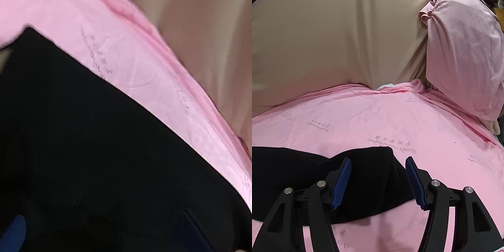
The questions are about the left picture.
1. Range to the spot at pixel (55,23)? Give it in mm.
267 mm
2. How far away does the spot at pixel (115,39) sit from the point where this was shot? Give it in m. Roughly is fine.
0.36 m
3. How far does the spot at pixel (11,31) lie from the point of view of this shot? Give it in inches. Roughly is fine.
8 in
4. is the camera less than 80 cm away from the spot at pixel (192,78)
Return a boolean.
True
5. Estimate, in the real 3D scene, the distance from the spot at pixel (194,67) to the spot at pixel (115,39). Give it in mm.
199 mm
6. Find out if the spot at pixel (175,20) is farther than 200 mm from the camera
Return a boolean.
True
